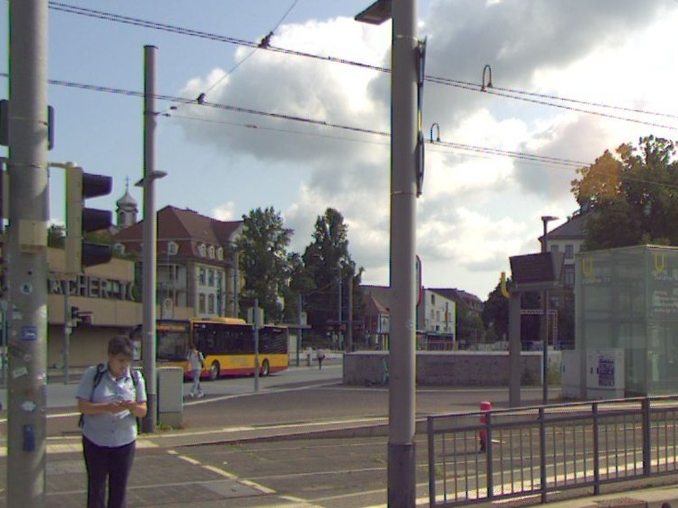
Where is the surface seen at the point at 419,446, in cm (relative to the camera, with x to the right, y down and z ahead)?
(138, 313, 1478)

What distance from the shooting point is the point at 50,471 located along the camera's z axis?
1207 centimetres

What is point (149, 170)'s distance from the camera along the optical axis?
7.58 meters

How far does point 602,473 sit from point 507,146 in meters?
4.11

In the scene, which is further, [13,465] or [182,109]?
[13,465]

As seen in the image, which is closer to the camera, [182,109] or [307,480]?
[182,109]

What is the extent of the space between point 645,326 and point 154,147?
20059 millimetres

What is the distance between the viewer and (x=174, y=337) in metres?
7.47

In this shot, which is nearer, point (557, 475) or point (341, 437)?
point (557, 475)

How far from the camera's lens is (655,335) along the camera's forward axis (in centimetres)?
2434

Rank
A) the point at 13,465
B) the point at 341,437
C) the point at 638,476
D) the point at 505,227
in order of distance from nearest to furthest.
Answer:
the point at 505,227
the point at 638,476
the point at 13,465
the point at 341,437

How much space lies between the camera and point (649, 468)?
33.8 feet

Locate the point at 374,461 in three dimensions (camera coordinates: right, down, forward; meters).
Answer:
(0.54, 2.94, 12.88)

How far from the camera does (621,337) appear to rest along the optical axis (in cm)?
2559

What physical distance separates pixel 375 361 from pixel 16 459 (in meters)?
24.9

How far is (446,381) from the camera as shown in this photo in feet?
111

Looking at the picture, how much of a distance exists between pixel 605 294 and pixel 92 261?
4406 cm

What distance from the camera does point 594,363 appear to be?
25461 millimetres

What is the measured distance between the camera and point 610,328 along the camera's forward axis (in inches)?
1020

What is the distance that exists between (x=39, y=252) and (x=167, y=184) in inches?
354

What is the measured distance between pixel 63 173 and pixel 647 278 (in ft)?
53.6

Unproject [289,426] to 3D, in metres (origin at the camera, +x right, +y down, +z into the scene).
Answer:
(-0.92, 3.19, 17.07)

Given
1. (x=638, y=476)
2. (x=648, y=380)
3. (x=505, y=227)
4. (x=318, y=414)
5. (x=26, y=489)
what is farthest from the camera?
(x=648, y=380)
